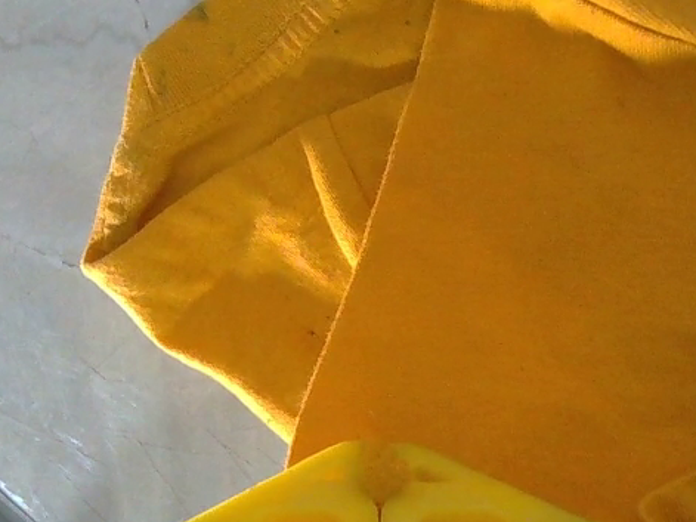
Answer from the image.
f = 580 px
Prompt: For this photo, is the spot at pixel (x=213, y=167) or the spot at pixel (x=104, y=488) closer to the camera?
Response: The spot at pixel (x=213, y=167).

Prompt: Out of the spot at pixel (x=509, y=317) and the spot at pixel (x=215, y=441), which one is the farther away?
Response: The spot at pixel (x=215, y=441).

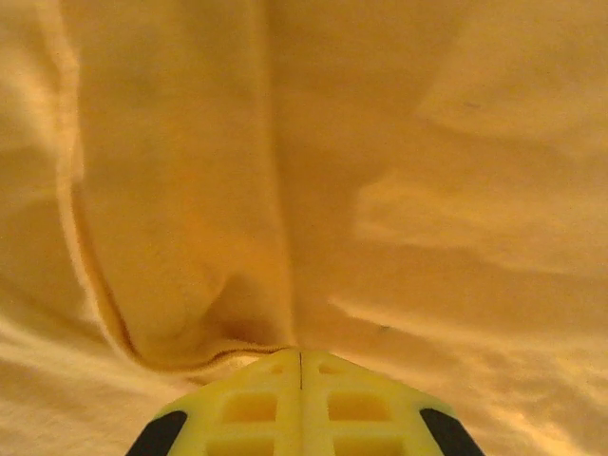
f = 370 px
Prompt: For this photo, is the spot at pixel (x=102, y=22) or the spot at pixel (x=108, y=405) closer to the camera?
Response: The spot at pixel (x=102, y=22).

Prompt: Out of the spot at pixel (x=138, y=256) and the spot at pixel (x=581, y=326), which one is the farther away?
Response: The spot at pixel (x=581, y=326).

